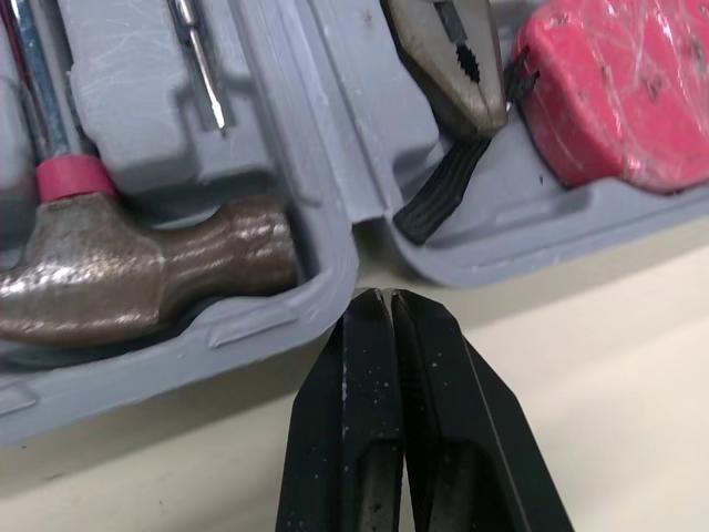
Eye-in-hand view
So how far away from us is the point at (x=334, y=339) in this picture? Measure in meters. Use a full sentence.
The point at (x=334, y=339) is at a depth of 0.083 m.

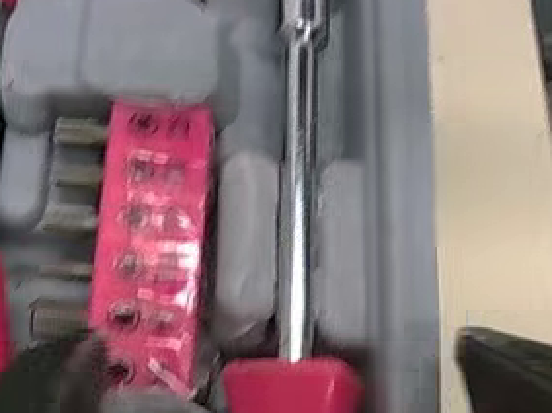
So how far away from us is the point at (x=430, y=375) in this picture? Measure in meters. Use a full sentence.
The point at (x=430, y=375) is at a depth of 0.109 m.

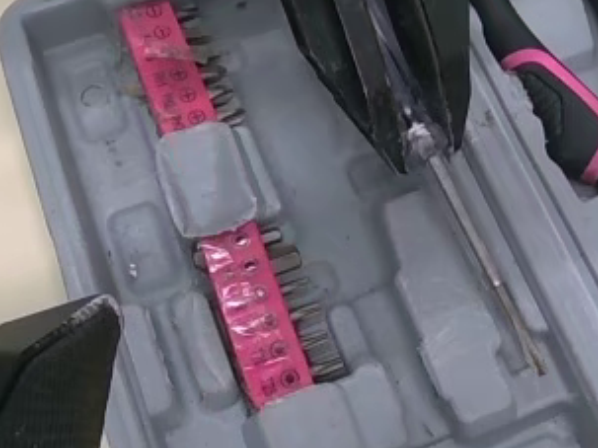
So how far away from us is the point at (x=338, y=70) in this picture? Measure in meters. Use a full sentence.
The point at (x=338, y=70) is at a depth of 0.185 m.

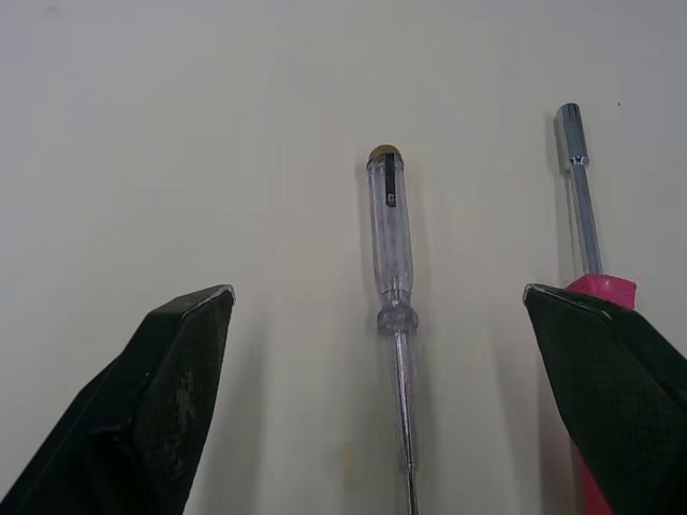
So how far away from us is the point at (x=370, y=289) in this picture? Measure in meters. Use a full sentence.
The point at (x=370, y=289) is at a depth of 0.154 m.

